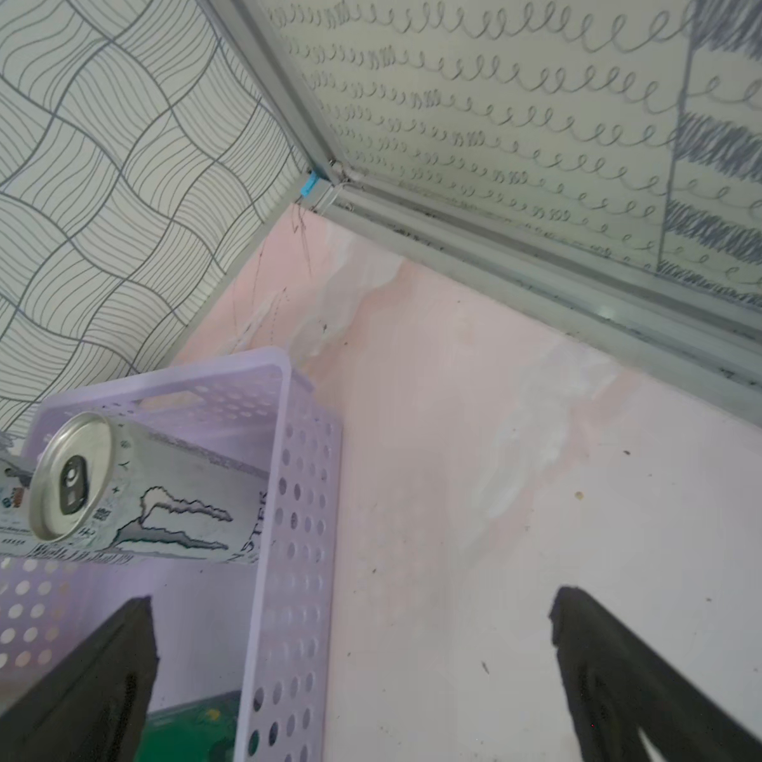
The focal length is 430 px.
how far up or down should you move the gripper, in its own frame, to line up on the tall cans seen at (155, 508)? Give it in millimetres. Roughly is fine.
51 mm down.
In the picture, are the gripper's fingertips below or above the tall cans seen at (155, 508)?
Below.
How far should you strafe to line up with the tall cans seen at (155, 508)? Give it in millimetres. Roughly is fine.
90 mm left.
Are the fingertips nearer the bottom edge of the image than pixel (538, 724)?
No.
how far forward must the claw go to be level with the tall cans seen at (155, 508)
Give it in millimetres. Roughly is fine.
85 mm.
